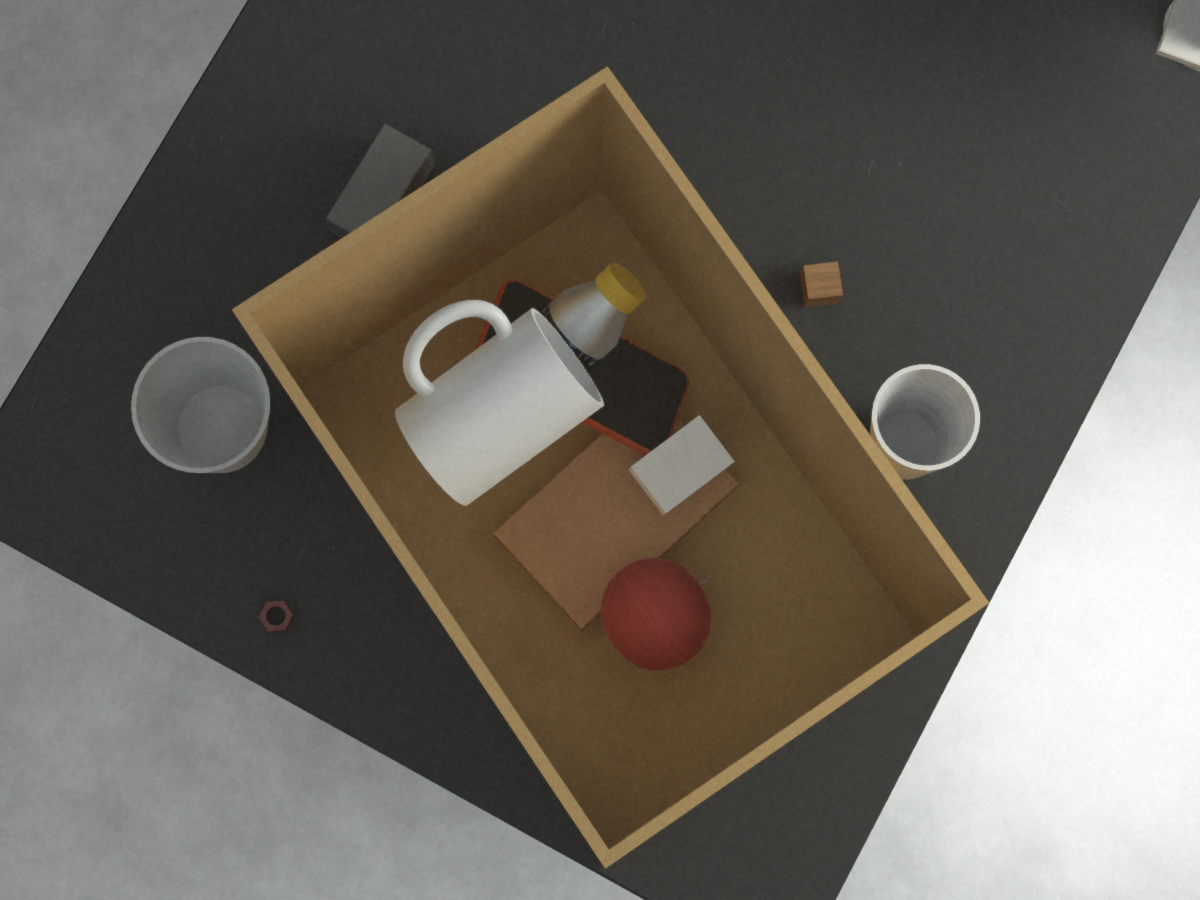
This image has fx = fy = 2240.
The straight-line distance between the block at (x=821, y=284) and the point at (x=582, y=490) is twenty-one centimetres.
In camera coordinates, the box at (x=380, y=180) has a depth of one hundred forty-nine centimetres.
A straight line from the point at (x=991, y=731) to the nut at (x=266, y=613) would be ninety-five centimetres long.
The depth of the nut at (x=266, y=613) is one hundred forty-six centimetres.
